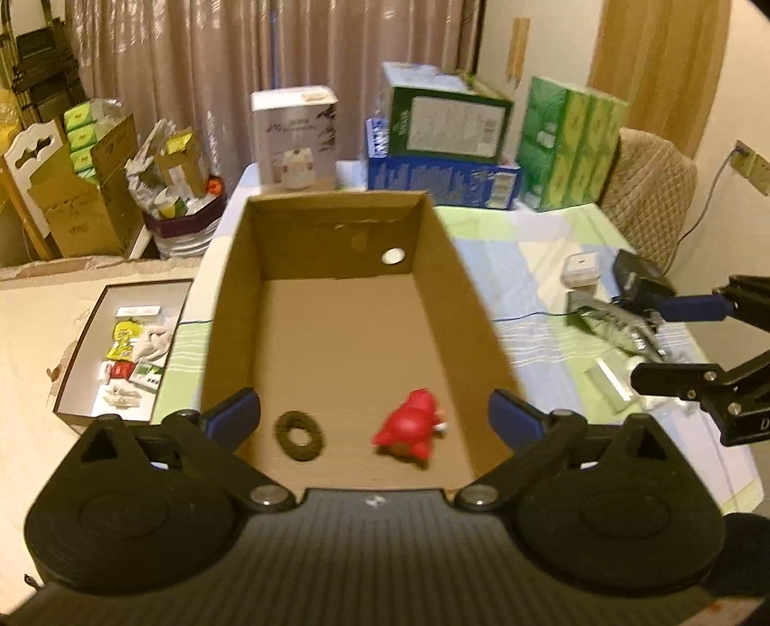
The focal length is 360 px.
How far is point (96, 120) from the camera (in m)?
0.849
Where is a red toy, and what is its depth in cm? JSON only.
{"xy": [412, 429], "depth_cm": 28.6}
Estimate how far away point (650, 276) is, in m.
0.431
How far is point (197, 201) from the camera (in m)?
0.994
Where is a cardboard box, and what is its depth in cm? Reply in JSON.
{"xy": [474, 307], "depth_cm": 29.6}
